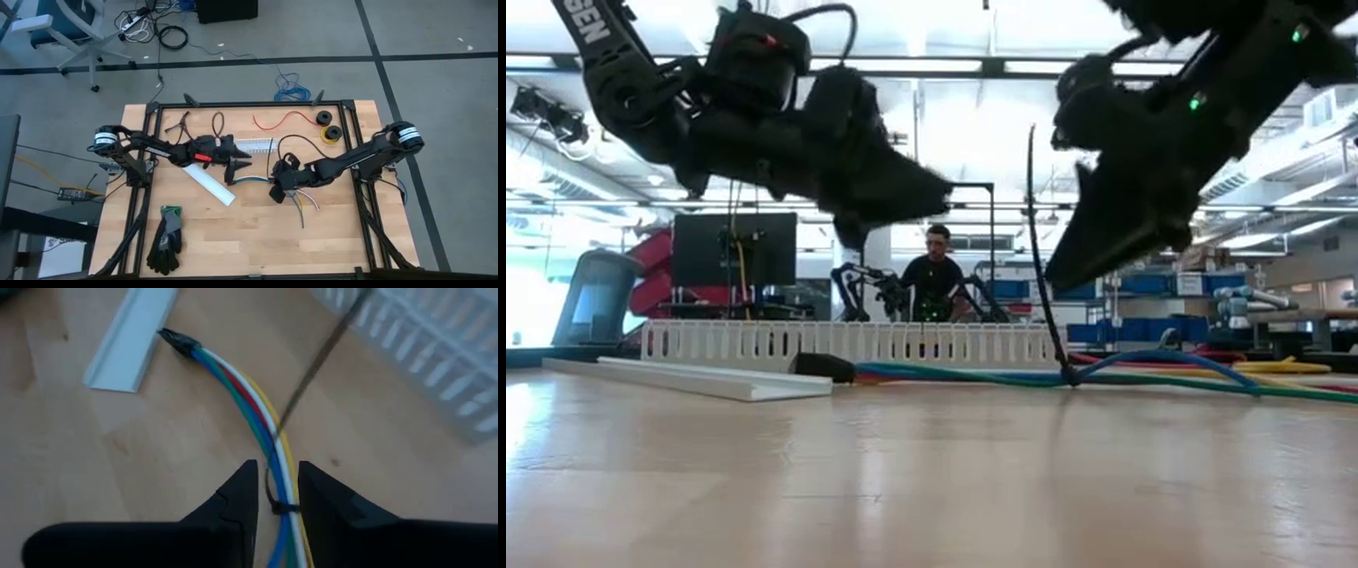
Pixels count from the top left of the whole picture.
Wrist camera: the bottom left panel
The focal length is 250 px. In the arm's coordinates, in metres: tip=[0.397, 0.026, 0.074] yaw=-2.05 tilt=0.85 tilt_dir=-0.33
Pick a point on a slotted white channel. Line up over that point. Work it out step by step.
Slotted white channel: at (435, 335)
Spot straight below the gripper: (283, 501)
Error right in the image ≈ 0.109 m
Error up in the image ≈ 0.098 m
Image right, in the arm's axes = (cos(yaw), sin(yaw)) = (cos(-2.05), sin(-2.05)) = (-0.461, -0.887)
Image up, in the arm's axes = (-sin(yaw), cos(yaw)) = (0.887, -0.461)
Move = error right * image right + error up * image up = 0.109 * (-0.461, -0.887) + 0.098 * (0.887, -0.461) = (0.037, -0.142) m
New position = tip + move = (0.397, 0.026) + (0.037, -0.142) = (0.434, -0.116) m
Distance to move = sqrt(0.037^2 + (-0.142)^2) = 0.147 m
Already lined up (within 0.02 m)? 0.147 >= 0.02, so no
